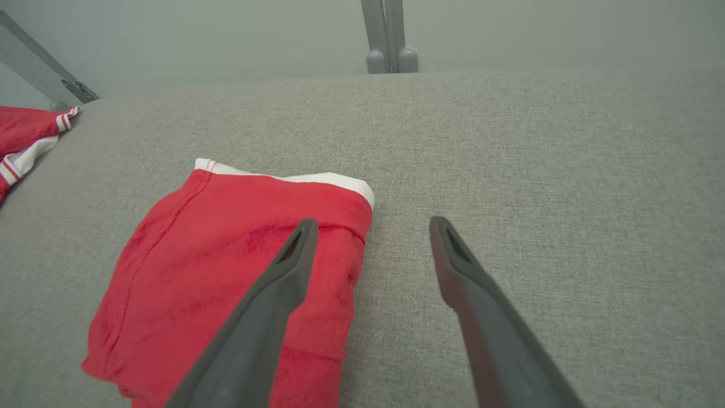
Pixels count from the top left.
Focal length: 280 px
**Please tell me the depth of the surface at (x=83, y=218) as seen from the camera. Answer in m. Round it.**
0.28 m

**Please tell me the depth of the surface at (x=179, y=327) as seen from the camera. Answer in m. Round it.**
0.16 m

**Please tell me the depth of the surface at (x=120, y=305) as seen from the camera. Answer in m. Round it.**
0.16 m

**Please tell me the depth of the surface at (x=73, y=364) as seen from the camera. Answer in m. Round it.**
0.20 m

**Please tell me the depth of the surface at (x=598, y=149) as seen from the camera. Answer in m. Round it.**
0.22 m

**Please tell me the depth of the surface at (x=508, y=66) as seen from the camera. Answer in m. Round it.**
0.55 m

